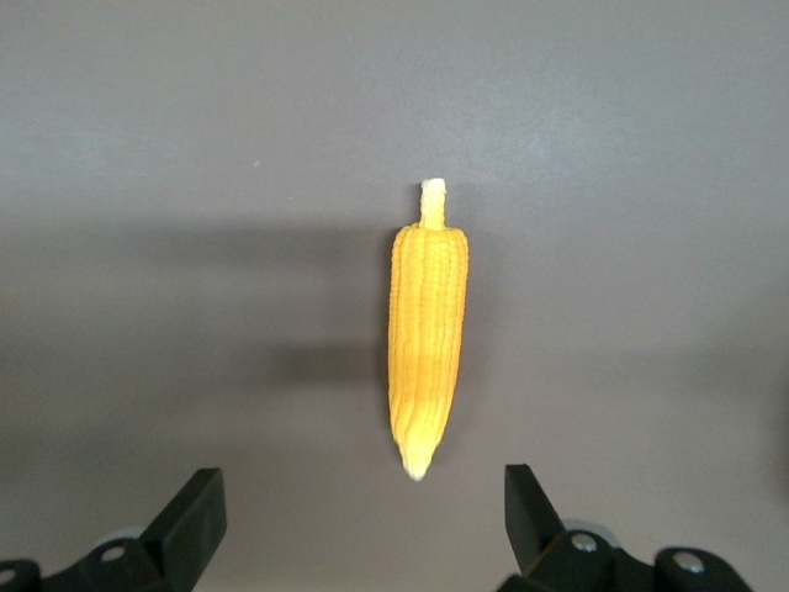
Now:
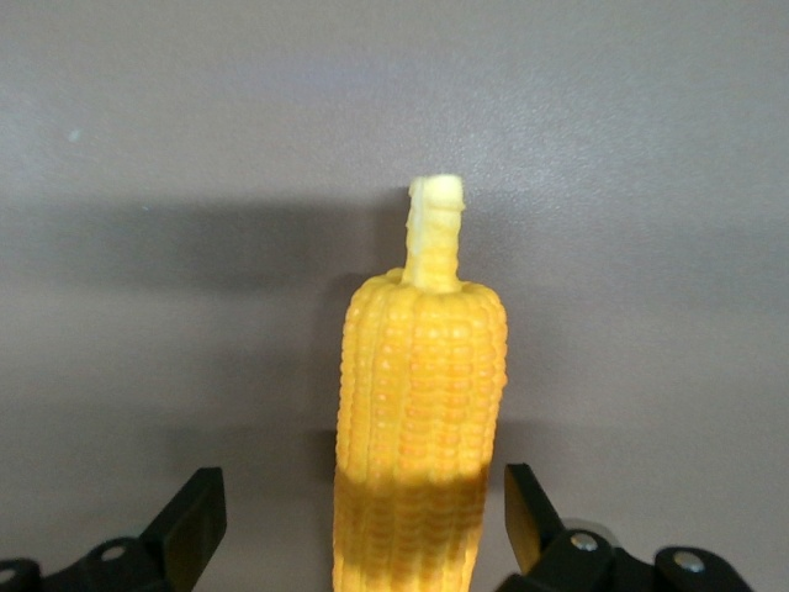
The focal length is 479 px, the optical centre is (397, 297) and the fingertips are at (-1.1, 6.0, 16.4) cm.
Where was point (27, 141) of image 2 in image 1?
[232, 170]
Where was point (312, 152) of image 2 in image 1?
[373, 168]
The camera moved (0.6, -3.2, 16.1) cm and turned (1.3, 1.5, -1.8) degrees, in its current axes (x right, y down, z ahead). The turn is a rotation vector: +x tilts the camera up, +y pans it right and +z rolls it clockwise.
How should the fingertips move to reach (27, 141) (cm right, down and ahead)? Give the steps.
In image 1: (232, 170)
Lens distortion: small
Corrected for the turn = (232, 170) rotated by (-1.3, -1.5, 1.8) degrees = (223, 175)
Shift in x = 223 − 27 = 196 px
Pixels from centre = 223 − 397 = -174 px
Depth = (focal length × move right − pixels from centre × move ahead) / shift = (479 × 0.6 − (-174) × 16.1) / 196 = (287.4 − (-2801.4)) / 196 = 3088.8 / 196 = 15.8 cm
Right of the camera ≈ -12.4 cm
Down from the camera ≈ -5.2 cm
Offset = (right, down, depth) − fingertips = (-12.4, -5.2, 15.8) − (-1.1, 6.0, 16.4) = (-11.3, -11.2, -0.6) cm
Between the fingers? no
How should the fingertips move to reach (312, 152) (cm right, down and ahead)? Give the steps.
In image 1: (373, 168)
Lens distortion: small
Corrected for the turn = (373, 168) rotated by (-1.3, -1.5, 1.8) degrees = (364, 179)
Shift in x = 364 − 312 = 52 px
Pixels from centre = 364 − 397 = -33 px
Depth = (focal length × move right − pixels from centre × move ahead) / shift = (479 × 0.6 − (-33) × 16.1) / 52 = (287.4 − (-531.3)) / 52 = 818.7 / 52 = 15.7 cm
Right of the camera = (x − centre x) × depth / focal length = (312 − 397) × 15.7 / 479 = -2.8 cm
Down from the camera = (y − centre y) × depth / focal length = (152 − 297) × 15.7 / 479 = -4.8 cm
Offset = (right, down, depth) − fingertips = (-2.8, -4.8, 15.7) − (-1.1, 6.0, 16.4) = (-1.7, -10.8, -0.7) cm
Between the fingers? no
